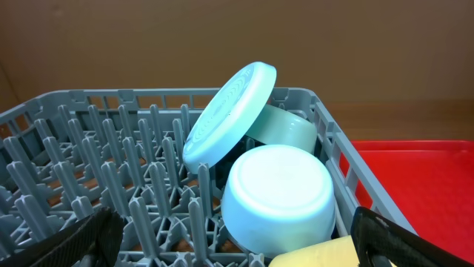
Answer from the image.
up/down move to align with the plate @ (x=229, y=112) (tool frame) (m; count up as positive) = -0.024
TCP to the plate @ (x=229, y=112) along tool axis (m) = 0.180
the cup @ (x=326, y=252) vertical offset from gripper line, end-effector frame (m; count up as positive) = -0.073
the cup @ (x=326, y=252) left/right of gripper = right
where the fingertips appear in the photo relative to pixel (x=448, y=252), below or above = above
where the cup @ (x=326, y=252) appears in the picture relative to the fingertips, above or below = below
